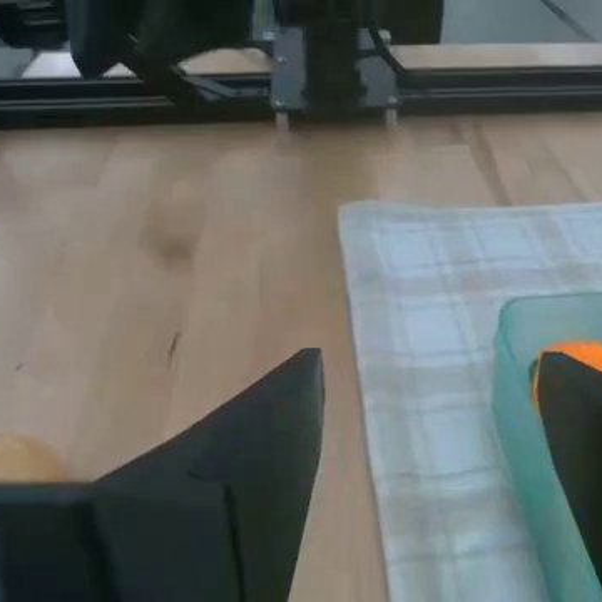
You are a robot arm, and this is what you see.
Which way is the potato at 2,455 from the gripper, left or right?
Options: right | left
left
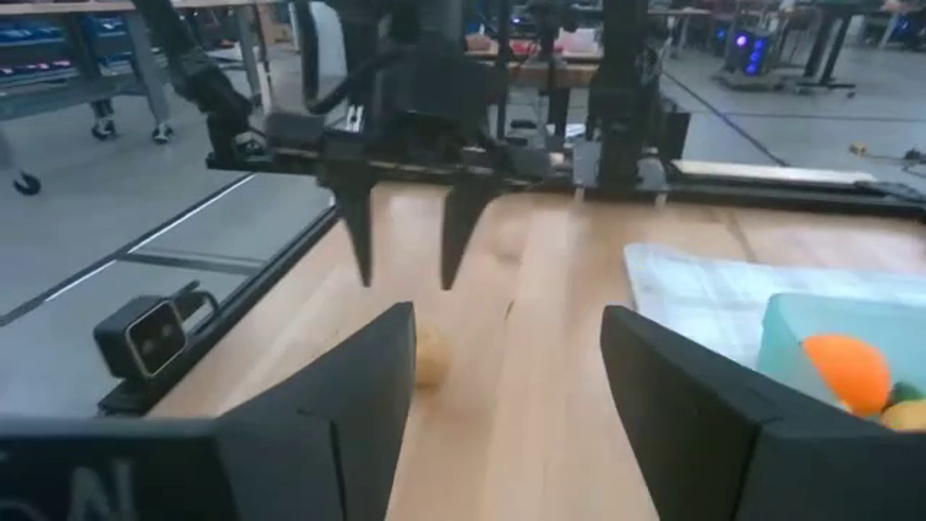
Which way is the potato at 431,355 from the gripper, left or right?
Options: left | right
left
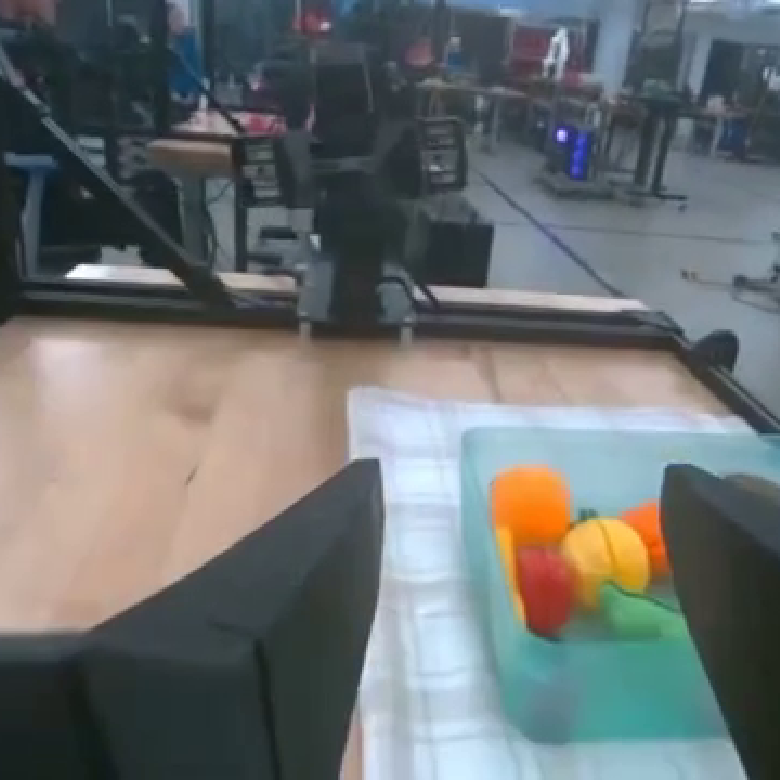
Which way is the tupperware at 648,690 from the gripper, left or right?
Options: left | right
right
